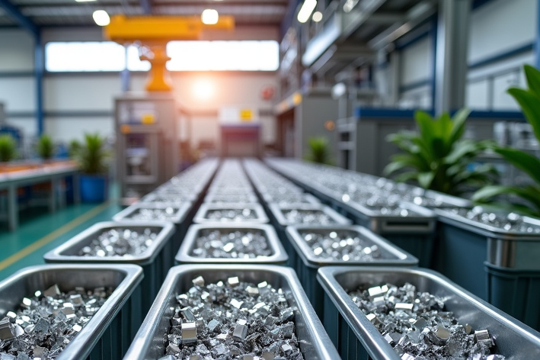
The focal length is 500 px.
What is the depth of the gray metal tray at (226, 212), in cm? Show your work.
Edges: (192, 220), (269, 220)
Real size ≈ 38.8 cm
Size in the image = 269 − 192 = 77 px
Depth = focal length × real size / size in the image = 500 × 38.8 / 77 = 251.9 cm
